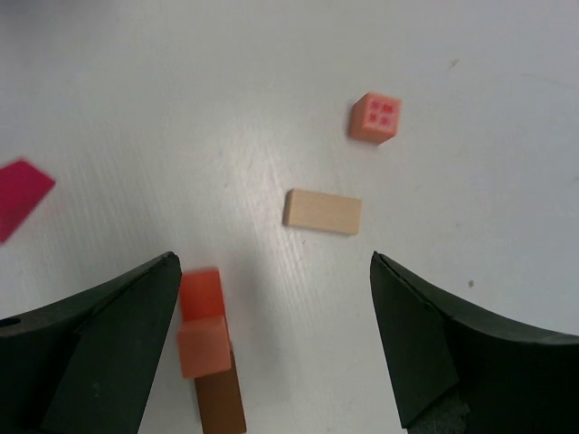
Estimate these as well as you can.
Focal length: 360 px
Mirror the photo across its vertical centre line. From the orange cube at (x=202, y=338), which way is the brown-orange cube at (x=374, y=117) now, right or left? left
Going to the orange cube at (x=202, y=338) after the brown-orange cube at (x=374, y=117), would the gripper head left or right? left
To place a caption next to the brown bar at (x=218, y=389) outside the gap between the brown bar at (x=218, y=389) and the gripper, should it sit to the left or right of the brown bar at (x=218, y=389)? left
For a loop over y counting down from height-1 in top-left-origin pixel coordinates, which is reached first, the orange cube at (x=202, y=338) or the brown-orange cube at (x=374, y=117)? the orange cube
